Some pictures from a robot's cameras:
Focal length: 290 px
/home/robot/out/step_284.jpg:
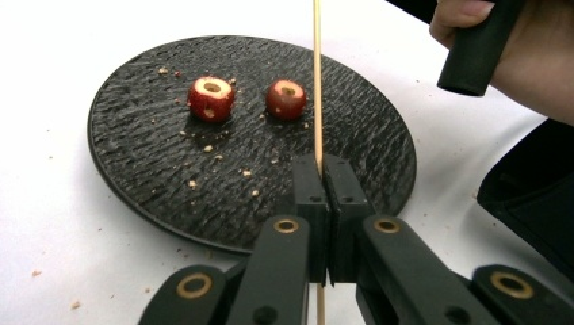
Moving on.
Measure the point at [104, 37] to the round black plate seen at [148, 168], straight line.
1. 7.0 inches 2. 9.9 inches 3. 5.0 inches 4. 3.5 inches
1
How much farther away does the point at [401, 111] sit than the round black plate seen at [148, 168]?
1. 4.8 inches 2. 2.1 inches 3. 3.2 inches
1
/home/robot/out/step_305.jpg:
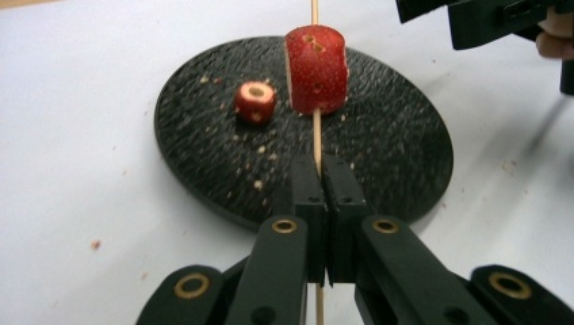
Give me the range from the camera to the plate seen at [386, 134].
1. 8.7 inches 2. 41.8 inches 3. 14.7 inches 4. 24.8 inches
1
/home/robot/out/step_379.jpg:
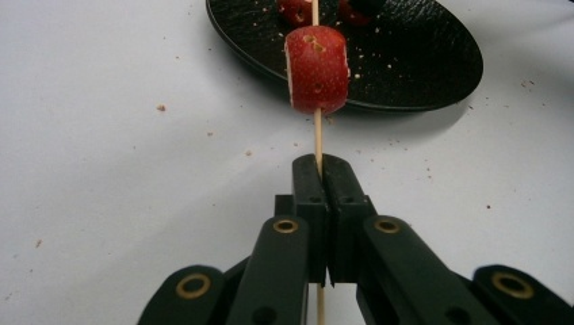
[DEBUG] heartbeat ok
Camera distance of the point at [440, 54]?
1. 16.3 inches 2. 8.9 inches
2
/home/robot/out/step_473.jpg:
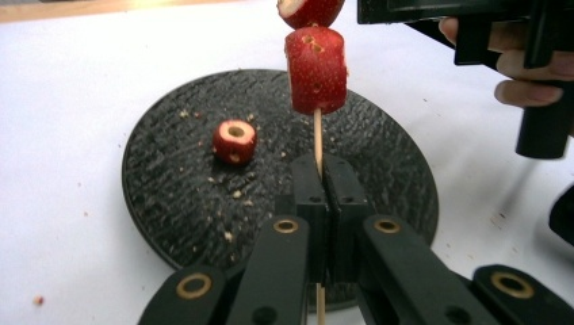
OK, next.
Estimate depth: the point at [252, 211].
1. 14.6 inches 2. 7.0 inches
2
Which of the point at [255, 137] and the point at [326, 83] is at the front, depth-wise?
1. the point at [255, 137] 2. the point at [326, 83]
2
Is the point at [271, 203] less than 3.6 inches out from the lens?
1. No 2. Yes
1
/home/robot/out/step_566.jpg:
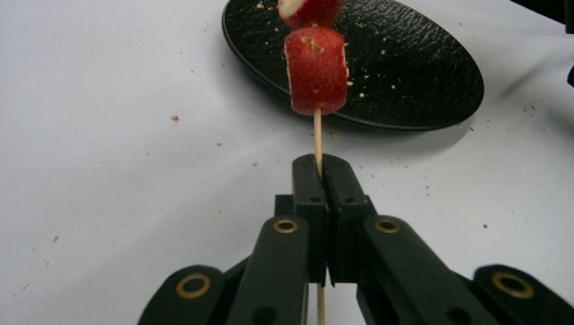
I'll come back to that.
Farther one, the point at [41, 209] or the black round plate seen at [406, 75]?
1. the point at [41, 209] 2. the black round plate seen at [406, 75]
2
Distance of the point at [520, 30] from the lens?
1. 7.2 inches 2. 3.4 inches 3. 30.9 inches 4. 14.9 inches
4
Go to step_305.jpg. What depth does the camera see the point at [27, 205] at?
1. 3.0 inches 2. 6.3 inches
2
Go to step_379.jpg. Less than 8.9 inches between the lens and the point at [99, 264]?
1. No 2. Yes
2
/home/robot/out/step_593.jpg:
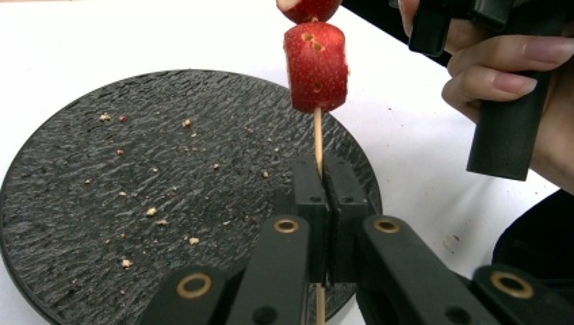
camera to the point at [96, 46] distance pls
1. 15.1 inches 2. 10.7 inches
2
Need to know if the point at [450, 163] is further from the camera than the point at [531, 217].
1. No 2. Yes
2
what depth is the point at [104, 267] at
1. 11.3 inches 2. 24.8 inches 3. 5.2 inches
3
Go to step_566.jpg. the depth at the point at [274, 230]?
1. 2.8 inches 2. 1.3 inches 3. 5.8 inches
1
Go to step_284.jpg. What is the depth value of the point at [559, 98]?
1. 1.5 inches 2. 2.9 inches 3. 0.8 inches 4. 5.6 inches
4
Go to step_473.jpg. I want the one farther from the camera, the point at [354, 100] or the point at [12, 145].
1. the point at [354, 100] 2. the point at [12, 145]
1
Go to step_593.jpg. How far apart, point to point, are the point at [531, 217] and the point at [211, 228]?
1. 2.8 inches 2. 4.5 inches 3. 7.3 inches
3
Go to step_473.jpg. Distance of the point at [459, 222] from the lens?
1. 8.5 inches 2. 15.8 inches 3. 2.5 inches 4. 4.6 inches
1
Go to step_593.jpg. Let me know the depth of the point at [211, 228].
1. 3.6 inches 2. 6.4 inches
2
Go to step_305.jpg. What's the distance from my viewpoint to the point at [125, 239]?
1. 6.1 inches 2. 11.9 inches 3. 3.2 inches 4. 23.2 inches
1
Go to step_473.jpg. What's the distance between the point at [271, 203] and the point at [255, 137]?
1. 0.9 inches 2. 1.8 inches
2
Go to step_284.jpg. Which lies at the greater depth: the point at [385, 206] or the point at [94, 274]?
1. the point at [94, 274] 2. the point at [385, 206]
2
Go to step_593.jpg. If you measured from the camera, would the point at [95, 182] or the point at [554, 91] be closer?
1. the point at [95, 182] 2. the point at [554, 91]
2
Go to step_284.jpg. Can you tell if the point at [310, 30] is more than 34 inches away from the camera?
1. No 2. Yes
1
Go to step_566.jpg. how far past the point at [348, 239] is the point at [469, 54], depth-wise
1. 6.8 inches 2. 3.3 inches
1
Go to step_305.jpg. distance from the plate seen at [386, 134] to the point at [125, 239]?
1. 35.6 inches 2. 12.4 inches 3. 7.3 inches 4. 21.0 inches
3
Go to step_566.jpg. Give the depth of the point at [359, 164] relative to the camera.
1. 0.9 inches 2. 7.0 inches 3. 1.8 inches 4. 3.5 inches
2
